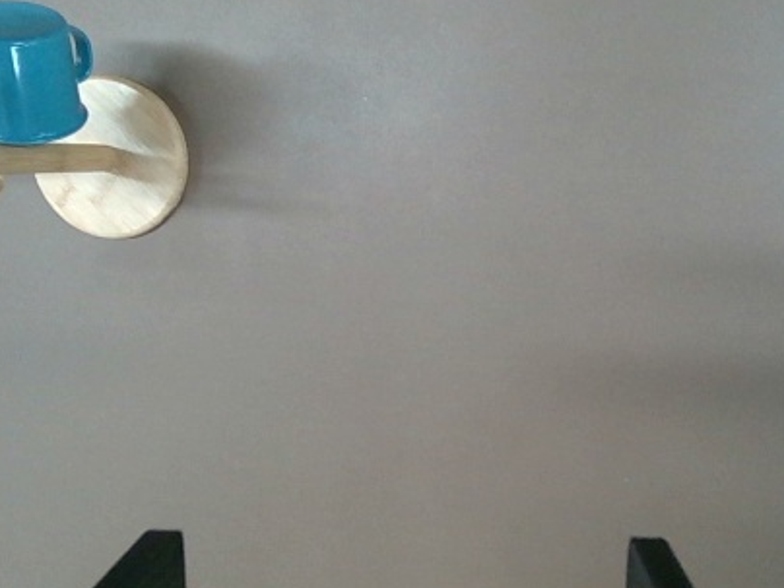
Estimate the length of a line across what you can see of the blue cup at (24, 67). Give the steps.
Actual span ~ 9.0 cm
Endpoints: (24, 2), (24, 144)
Apparent span = 144 - 2 = 142 px
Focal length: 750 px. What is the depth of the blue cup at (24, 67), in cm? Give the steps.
Distance from the camera = focal length * actual span / apparent span = 750 * 9.0 / 142 = 47.5 cm
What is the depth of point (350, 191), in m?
0.608
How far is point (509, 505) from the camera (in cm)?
64.2
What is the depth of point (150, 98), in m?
0.598
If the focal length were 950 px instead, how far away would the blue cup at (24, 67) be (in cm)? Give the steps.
Distance from the camera = focal length * actual span / apparent span = 950 * 9.0 / 142 = 60.2 cm
